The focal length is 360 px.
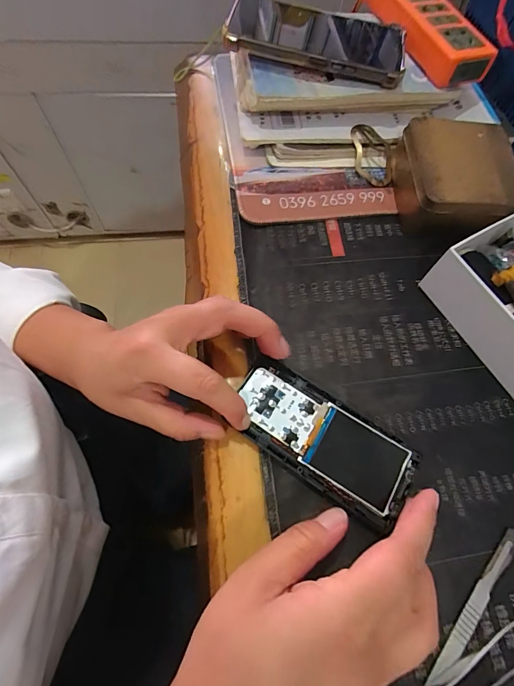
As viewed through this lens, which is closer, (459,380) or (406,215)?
(459,380)

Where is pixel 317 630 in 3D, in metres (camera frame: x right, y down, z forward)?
(0.025, 0.115, 0.151)

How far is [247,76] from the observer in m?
0.327

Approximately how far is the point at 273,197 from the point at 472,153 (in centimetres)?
17.3

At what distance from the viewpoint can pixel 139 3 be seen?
772mm

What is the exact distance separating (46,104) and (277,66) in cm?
71.8

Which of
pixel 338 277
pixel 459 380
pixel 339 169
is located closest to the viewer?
pixel 459 380

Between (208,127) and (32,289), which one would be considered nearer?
(32,289)

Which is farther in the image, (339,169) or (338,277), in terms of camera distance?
(339,169)

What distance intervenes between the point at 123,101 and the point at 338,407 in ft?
2.920

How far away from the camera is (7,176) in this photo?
0.939 metres

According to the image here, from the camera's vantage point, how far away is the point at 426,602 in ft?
0.624

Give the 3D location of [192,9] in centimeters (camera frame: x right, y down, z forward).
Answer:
(-15.0, -78.6, 79.9)

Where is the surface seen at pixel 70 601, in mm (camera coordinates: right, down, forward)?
(-137, 190, 283)

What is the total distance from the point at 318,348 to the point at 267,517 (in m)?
0.120

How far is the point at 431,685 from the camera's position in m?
0.201

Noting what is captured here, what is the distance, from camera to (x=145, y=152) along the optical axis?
0.921 m

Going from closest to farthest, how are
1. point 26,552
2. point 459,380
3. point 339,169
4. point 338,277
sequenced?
point 26,552 < point 459,380 < point 338,277 < point 339,169

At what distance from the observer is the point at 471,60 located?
307mm

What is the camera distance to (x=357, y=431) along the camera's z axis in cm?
23.7

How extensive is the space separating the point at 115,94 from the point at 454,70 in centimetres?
74.8

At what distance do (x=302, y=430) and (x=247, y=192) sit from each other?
21.2 cm

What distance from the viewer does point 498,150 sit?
0.947ft
